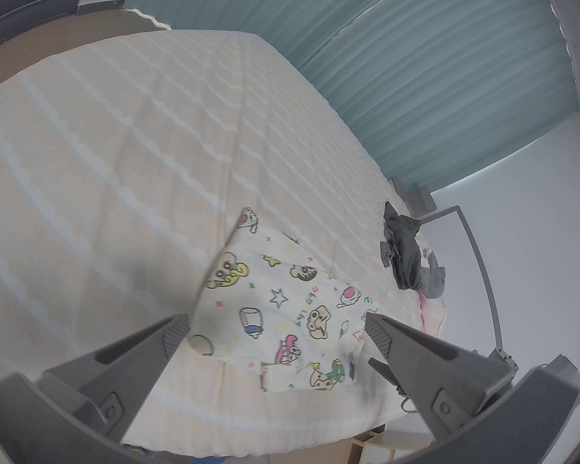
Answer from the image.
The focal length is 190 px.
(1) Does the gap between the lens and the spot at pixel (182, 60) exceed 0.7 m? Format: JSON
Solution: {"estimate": false}
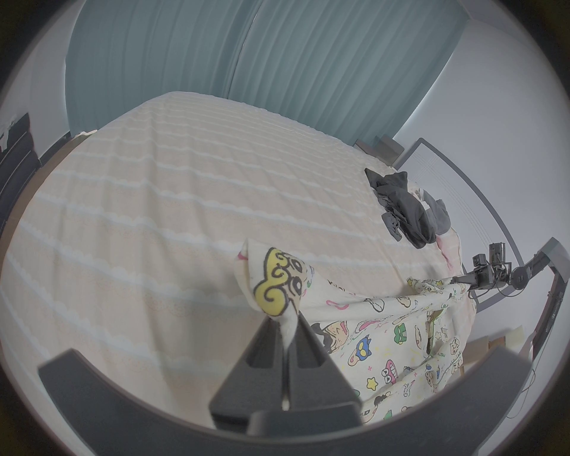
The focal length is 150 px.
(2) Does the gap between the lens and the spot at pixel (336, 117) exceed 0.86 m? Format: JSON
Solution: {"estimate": true}
